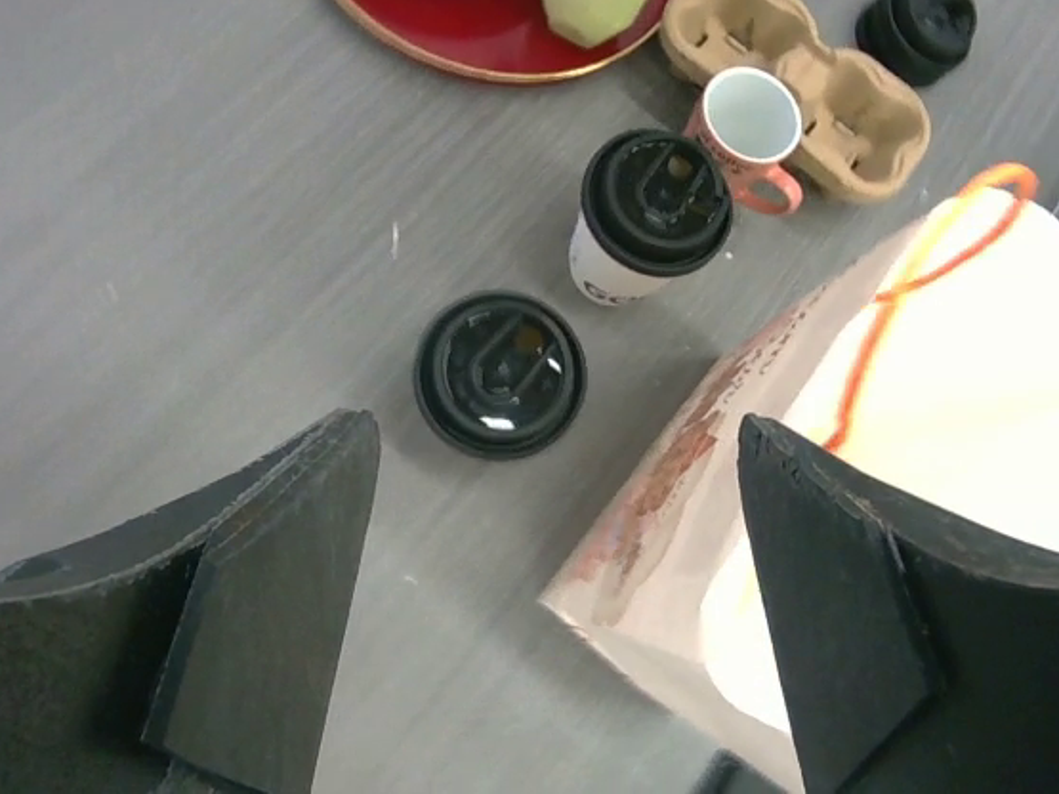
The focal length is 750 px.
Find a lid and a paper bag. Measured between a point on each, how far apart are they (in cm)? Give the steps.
Lid: pixel (500, 378), depth ≈ 37.6 cm
Paper bag: pixel (979, 365), depth ≈ 26.8 cm
Offset across the image ≈ 18.3 cm
Depth offset = 37.6 − 26.8 = 10.8 cm
Total distance = √(offset across the image² + depth offset²) = √(18.3² + 10.8²) = 21.2 cm
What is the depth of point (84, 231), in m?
0.47
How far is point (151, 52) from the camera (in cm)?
50.6
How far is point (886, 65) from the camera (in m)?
0.62
